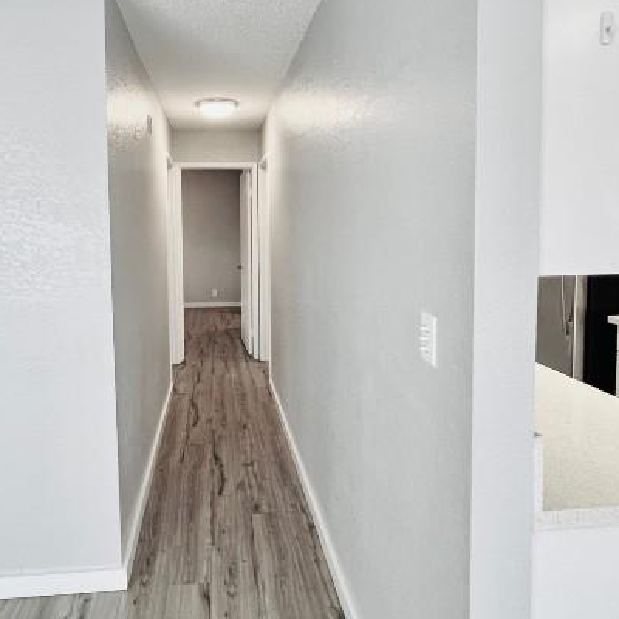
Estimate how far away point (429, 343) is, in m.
1.165
